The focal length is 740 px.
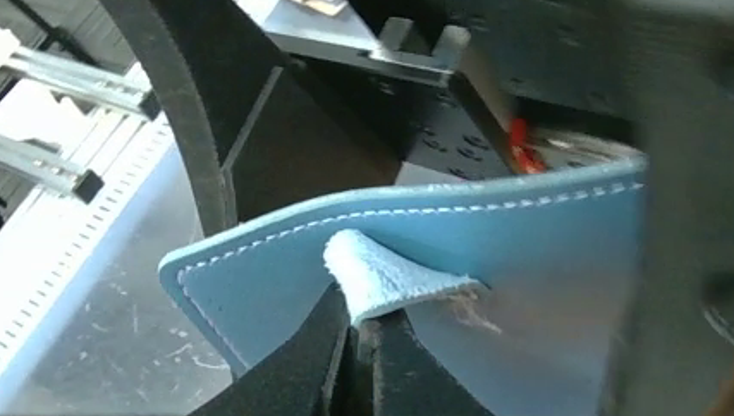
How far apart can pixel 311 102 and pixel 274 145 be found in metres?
0.014

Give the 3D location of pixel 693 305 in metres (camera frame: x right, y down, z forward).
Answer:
(0.042, 0.012, 0.093)

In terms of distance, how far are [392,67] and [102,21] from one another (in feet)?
8.153

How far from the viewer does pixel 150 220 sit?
28.01 inches

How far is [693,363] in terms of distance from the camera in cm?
9.9

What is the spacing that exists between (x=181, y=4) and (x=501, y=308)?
8.2 cm

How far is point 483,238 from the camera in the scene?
0.129m

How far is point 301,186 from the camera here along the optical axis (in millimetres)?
167

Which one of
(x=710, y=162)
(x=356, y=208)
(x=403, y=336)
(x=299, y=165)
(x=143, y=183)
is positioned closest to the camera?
(x=710, y=162)

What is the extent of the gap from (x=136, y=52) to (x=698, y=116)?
10.9 cm

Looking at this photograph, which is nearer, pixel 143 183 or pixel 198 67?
pixel 198 67

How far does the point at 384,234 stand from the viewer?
5.35 inches

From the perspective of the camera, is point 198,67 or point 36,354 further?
point 36,354

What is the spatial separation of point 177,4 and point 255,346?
0.239 ft

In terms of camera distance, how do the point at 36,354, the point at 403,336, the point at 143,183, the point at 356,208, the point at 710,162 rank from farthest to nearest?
the point at 143,183
the point at 36,354
the point at 356,208
the point at 403,336
the point at 710,162

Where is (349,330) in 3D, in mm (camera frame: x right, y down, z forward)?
(-3, 19, 114)

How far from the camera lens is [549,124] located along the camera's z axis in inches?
6.14

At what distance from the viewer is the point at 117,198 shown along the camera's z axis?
29.22 inches

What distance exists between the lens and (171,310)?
645mm

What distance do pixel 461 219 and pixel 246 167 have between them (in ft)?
0.161

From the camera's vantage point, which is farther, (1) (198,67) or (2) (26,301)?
(2) (26,301)

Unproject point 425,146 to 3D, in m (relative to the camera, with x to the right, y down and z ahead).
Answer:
(0.014, -0.014, 0.175)

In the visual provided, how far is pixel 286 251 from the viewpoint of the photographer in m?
0.143
